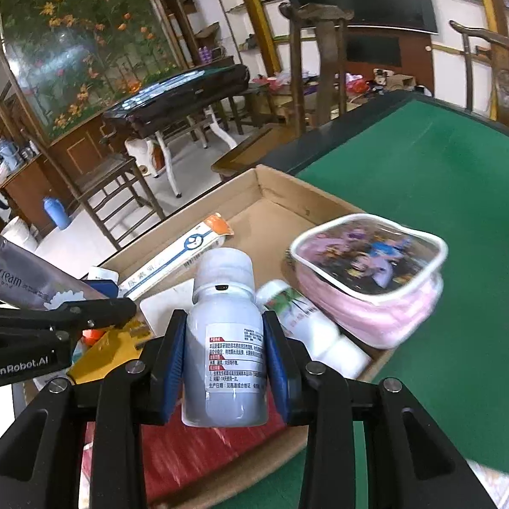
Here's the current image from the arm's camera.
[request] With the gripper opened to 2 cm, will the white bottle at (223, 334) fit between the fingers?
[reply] No
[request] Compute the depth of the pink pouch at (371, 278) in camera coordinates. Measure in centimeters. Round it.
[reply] The camera is 11 cm from the pink pouch at (371, 278).
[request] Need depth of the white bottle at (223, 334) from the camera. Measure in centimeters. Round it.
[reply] About 9 cm.
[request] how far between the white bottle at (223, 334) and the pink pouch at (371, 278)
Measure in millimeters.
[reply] Estimated: 77 mm.
